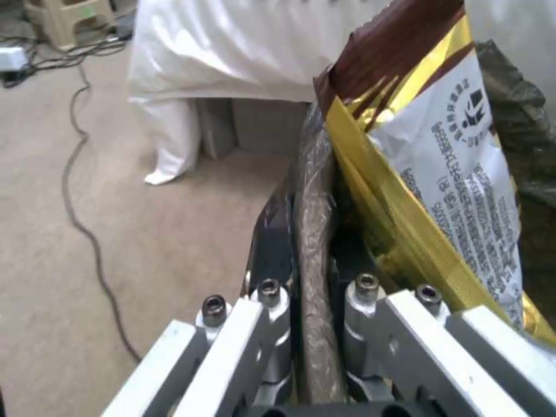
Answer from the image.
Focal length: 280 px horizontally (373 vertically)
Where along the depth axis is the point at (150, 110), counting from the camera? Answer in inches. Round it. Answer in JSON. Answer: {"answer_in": 30}
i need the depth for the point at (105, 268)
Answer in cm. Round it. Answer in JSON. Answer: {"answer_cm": 66}
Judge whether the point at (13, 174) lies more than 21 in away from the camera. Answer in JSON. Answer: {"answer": true}
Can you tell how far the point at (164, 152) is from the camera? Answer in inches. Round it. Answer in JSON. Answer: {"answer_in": 32}
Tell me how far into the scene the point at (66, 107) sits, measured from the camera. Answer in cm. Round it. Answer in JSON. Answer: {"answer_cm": 114}
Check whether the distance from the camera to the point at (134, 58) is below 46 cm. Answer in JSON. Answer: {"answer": false}
